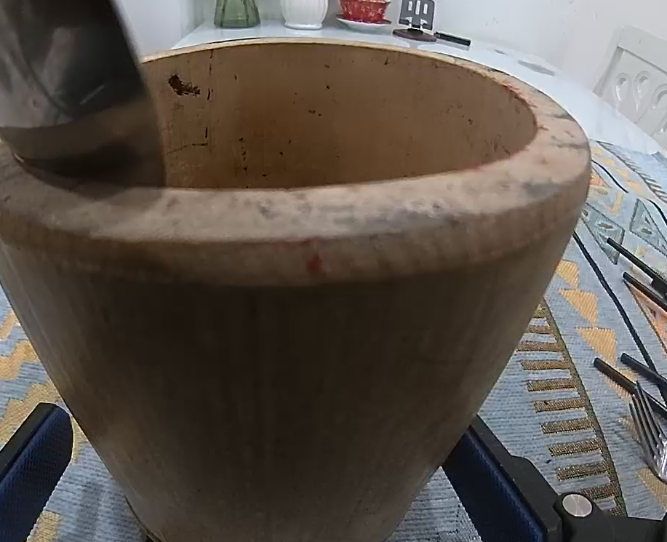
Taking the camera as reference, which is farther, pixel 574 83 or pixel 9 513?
pixel 574 83

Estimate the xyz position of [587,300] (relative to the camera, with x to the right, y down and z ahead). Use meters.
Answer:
(0.146, 0.015, 0.225)

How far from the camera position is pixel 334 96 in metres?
0.100

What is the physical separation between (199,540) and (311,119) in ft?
0.324

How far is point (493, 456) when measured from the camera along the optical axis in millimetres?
89

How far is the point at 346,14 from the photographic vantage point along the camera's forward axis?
812 millimetres

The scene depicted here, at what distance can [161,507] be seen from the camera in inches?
2.80

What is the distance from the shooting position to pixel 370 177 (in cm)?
10.8

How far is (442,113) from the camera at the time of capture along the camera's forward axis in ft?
0.294

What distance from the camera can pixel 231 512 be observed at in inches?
2.44

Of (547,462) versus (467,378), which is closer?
(467,378)

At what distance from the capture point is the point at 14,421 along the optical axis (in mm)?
129

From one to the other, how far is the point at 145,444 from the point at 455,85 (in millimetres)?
85

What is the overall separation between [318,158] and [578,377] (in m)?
0.159

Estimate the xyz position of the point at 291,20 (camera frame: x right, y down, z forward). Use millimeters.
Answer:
(-65, -498, 791)

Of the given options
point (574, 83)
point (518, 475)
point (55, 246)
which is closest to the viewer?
point (55, 246)

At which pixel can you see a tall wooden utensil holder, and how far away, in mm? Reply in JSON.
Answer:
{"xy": [276, 318], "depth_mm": 33}

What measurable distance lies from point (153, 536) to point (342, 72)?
0.132 metres

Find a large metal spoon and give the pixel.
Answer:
[22, 5]
